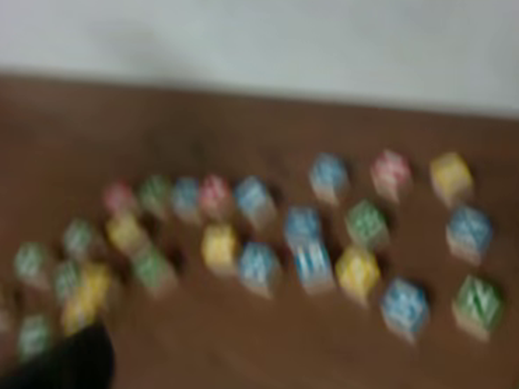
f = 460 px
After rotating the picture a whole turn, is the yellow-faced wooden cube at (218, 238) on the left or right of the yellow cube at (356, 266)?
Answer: left
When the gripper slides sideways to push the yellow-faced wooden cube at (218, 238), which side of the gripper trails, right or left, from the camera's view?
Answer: right
